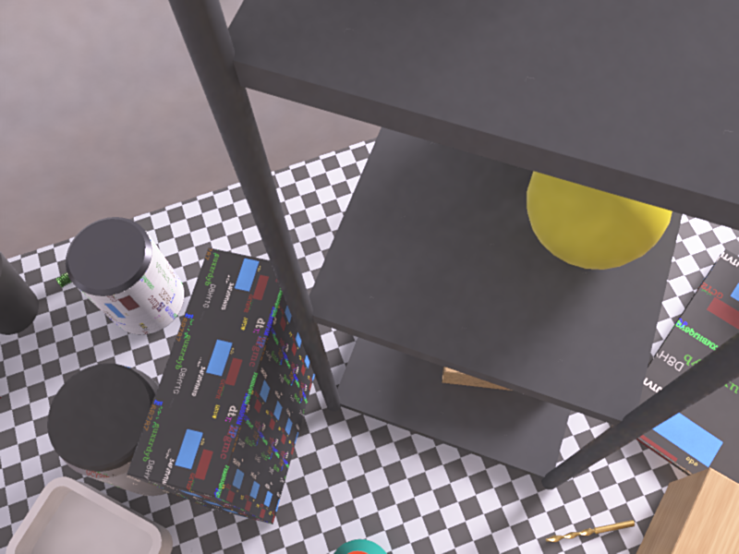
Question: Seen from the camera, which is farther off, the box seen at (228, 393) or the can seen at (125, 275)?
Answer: The can is more distant.

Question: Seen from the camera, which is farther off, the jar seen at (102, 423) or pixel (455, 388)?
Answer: Pixel (455, 388) is more distant.

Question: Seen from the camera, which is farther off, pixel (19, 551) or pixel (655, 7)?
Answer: Pixel (19, 551) is more distant.

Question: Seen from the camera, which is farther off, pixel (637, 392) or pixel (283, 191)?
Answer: Pixel (283, 191) is more distant.

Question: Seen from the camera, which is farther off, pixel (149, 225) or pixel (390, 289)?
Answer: Pixel (149, 225) is more distant.

